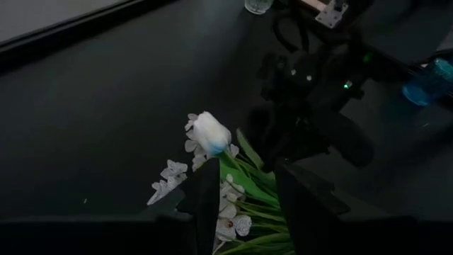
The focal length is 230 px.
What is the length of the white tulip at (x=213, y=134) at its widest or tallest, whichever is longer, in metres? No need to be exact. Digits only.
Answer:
0.05
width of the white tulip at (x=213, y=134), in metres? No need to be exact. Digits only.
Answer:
0.03
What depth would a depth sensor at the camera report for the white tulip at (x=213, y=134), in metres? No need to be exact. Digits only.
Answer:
0.25
